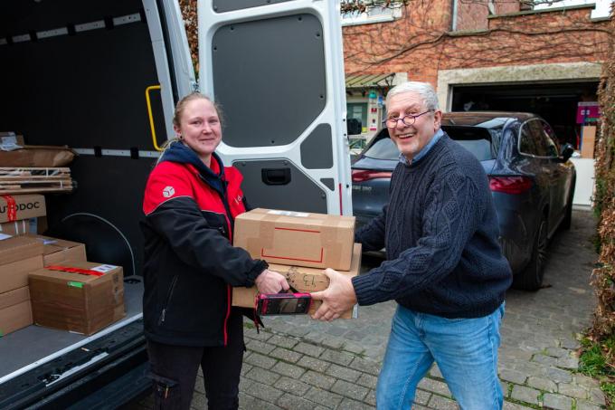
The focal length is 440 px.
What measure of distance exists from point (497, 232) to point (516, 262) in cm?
256

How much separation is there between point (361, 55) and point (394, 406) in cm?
1121

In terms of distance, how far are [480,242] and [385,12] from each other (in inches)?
444

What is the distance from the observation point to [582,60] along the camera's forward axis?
371 inches

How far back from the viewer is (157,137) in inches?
115

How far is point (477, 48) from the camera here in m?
10.4

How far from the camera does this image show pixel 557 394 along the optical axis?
286 centimetres

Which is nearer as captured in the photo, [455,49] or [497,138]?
[497,138]

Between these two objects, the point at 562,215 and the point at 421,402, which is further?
the point at 562,215

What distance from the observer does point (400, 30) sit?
443 inches

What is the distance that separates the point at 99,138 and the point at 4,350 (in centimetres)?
162

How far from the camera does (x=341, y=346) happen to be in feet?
11.4

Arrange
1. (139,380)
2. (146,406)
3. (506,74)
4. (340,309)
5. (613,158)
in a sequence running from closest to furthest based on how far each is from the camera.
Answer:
(340,309)
(139,380)
(146,406)
(613,158)
(506,74)

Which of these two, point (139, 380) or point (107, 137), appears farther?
point (107, 137)

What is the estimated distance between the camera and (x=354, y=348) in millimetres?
3453

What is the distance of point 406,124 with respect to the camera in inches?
67.8

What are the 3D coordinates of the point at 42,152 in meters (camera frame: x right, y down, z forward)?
(-2.05, -0.41, 3.42)

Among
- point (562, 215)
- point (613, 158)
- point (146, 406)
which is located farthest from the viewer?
point (562, 215)

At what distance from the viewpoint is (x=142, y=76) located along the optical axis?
9.56 feet

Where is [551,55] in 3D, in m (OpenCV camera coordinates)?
(5.36, -3.28, 9.73)

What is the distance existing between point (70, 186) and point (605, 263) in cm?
408

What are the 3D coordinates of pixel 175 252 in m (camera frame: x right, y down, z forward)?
(-0.50, 0.18, 1.67)

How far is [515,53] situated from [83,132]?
9711 millimetres
